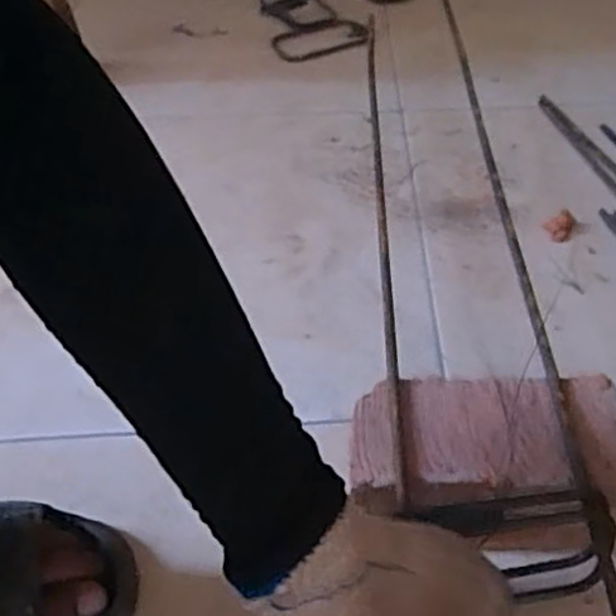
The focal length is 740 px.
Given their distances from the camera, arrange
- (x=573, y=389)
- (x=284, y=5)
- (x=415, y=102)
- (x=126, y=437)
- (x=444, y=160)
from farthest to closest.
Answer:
(x=284, y=5), (x=415, y=102), (x=444, y=160), (x=126, y=437), (x=573, y=389)

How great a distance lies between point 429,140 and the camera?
3.076ft

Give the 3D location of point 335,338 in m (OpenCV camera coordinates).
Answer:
(0.027, 0.028, 0.690)

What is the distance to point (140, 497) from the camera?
583mm

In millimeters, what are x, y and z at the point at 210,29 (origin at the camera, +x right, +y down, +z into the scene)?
(-155, -456, 1234)

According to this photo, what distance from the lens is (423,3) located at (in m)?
1.20

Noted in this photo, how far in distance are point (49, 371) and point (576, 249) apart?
0.52 meters

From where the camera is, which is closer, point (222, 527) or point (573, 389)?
point (222, 527)

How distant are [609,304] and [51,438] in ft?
1.68

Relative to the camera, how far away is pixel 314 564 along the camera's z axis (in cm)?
32.6

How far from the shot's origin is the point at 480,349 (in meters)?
0.64

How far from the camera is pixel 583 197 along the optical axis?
79.6 centimetres

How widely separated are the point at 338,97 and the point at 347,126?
8.2 cm

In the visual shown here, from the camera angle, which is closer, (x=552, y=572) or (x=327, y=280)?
(x=552, y=572)

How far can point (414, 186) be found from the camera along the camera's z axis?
2.805ft

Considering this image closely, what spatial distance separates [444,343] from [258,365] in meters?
0.34

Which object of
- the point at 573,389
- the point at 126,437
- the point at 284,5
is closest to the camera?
the point at 573,389

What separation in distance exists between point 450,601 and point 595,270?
48.8 centimetres

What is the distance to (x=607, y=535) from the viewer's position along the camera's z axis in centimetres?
41.9

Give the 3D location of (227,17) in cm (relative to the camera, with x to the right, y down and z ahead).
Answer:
(-12.9, -48.6, 125.6)

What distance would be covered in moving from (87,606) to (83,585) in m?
0.01

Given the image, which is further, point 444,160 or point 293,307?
point 444,160

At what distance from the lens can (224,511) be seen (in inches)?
13.44
